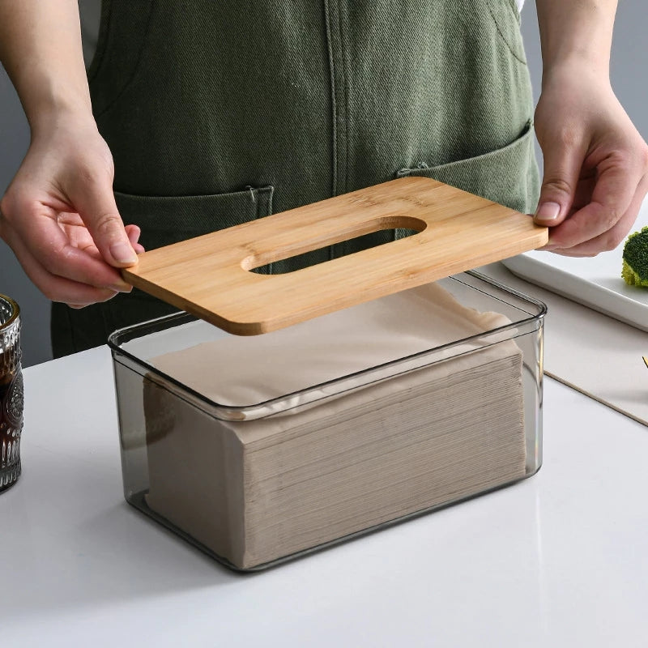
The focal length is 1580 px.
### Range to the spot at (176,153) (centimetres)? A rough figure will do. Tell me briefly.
Depth: 108cm.

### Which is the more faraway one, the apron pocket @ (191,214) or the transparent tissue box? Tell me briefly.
The apron pocket, by depth.

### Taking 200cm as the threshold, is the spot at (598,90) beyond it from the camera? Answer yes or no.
no

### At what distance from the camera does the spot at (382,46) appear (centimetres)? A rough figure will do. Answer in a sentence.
It's 107cm away.

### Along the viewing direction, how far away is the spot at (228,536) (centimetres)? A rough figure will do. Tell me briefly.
Roughly 75cm from the viewpoint.

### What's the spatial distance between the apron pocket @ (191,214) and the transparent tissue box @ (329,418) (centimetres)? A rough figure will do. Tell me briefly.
Roughly 38cm.

